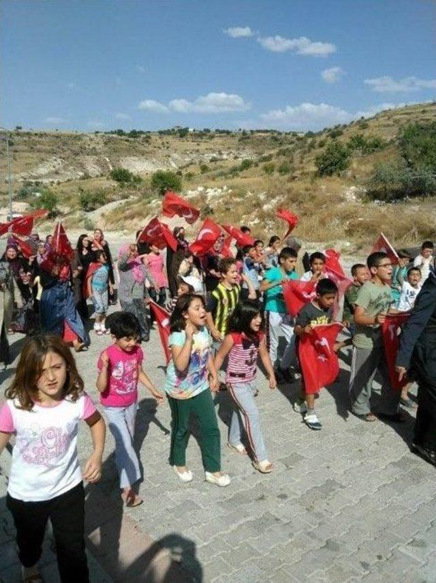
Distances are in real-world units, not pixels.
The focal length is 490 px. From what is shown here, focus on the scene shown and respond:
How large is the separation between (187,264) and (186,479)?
14.0 feet

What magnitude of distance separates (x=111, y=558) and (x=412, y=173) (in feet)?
88.2

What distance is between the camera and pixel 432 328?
426cm

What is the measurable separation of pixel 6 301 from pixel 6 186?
2922 inches

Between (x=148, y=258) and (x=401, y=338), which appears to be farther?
(x=148, y=258)

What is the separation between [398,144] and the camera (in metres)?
33.2

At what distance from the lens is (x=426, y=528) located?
12.1 ft

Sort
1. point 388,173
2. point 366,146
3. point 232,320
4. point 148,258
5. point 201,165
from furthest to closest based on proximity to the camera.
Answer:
point 201,165 → point 366,146 → point 388,173 → point 148,258 → point 232,320

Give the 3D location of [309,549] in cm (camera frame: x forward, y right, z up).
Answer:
(347, 65, -182)

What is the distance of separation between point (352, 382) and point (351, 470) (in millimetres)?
1172

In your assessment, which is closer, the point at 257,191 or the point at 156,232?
the point at 156,232

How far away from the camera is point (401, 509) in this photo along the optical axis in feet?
12.9

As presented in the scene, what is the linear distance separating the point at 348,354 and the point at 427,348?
339cm

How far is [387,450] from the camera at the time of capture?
484 cm

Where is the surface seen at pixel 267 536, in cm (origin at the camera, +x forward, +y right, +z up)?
(361, 36, -179)

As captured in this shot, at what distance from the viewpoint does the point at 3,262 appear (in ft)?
24.5

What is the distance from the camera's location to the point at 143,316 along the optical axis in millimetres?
8289

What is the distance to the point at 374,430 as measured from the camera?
5234 mm

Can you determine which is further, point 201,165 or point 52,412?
point 201,165

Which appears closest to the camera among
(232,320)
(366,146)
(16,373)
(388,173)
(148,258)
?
(16,373)

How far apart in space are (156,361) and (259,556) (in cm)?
462

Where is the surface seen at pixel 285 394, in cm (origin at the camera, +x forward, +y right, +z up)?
(624, 85, -131)

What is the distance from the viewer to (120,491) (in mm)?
4137
